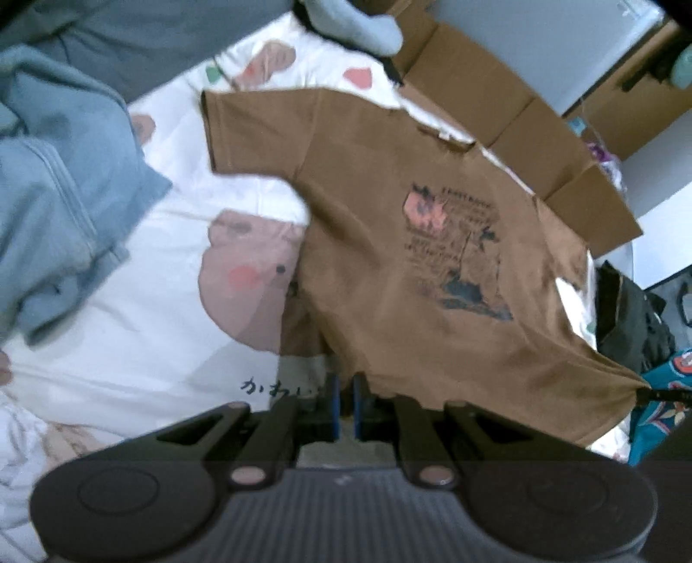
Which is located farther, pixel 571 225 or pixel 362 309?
pixel 571 225

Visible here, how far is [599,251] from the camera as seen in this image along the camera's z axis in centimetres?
67.3

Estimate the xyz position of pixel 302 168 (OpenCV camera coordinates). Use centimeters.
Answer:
(-5.8, -18.3, 40.8)

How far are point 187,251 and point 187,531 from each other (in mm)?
330

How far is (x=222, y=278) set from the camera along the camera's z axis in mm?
325

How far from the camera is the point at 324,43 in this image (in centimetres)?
48.4

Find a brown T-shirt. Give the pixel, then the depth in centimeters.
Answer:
(389, 242), 42.5 centimeters

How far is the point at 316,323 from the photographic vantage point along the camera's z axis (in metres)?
0.34

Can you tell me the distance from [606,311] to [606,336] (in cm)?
8.1

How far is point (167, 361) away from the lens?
27.0 centimetres

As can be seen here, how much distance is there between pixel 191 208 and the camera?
0.34 meters

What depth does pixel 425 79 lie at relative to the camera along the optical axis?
2.206 ft

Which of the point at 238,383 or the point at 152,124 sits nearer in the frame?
the point at 238,383

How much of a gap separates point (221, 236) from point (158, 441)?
1.024ft

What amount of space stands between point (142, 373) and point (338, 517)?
11.13 inches

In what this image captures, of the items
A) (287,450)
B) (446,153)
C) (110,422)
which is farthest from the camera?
(446,153)

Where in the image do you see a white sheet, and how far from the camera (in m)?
(151, 303), 0.282 m

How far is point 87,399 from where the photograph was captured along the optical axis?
217mm

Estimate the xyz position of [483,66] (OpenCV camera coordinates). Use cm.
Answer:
(33.0, -56.8, 56.1)
